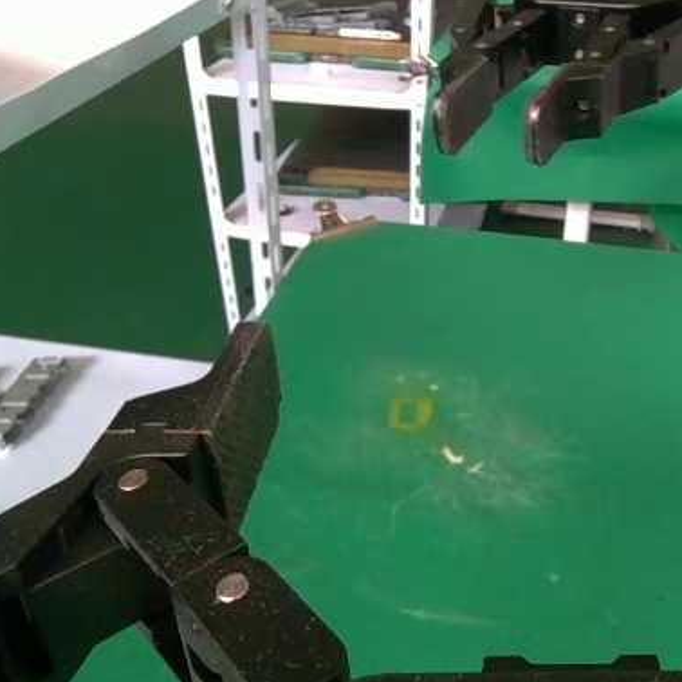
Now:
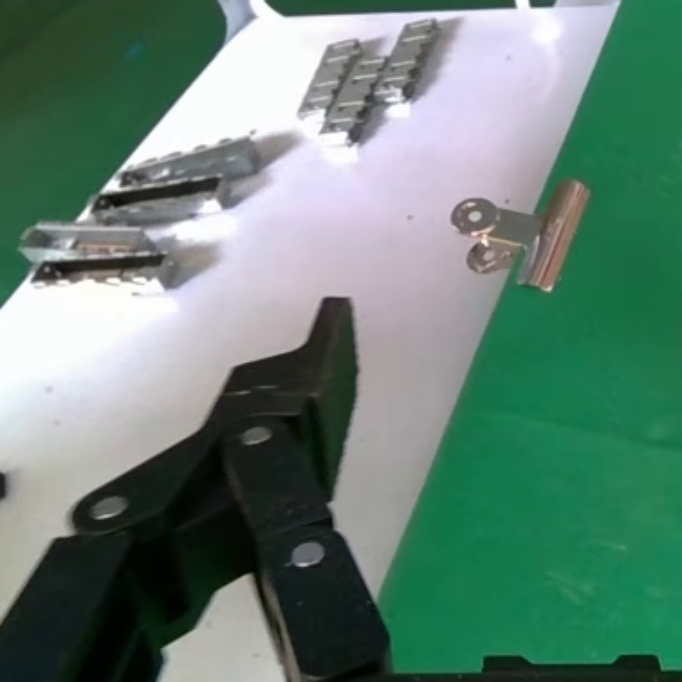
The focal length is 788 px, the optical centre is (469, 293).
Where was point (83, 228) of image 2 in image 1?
out of view
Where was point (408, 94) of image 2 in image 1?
[10, 439]
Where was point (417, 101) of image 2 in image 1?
[19, 447]
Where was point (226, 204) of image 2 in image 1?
out of view
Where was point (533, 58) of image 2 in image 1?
hidden
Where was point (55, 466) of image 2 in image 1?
out of view
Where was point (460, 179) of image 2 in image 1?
hidden
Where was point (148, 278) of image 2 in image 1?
out of view
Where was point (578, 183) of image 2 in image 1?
hidden
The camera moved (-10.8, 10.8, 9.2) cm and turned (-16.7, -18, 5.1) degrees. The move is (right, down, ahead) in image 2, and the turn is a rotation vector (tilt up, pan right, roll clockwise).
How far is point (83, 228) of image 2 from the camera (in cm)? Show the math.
Match in image 1: out of view, so can't triangulate
Depth ~ 62.4 cm
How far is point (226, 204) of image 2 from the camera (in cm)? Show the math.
Match in image 1: out of view, so can't triangulate
Depth ~ 62.9 cm
